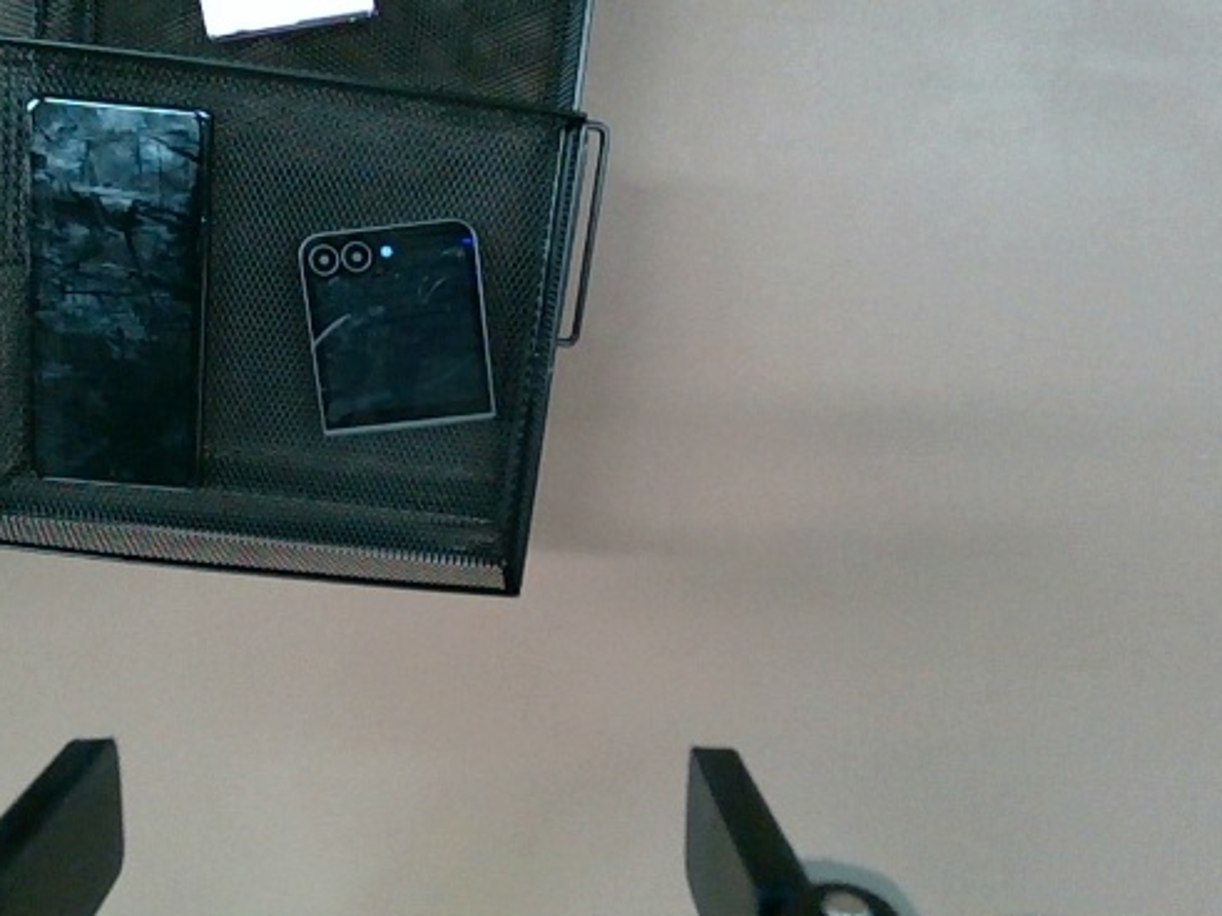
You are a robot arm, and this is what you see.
Once the image is turned upside down by a half-turn rotation, is the slab @ 118,294 on the right or left of the small black phone @ 399,329? -> right
If a cover slid in from the right edge of the image, would the slab @ 118,294 be hidden before or after the small black phone @ 399,329? -> after
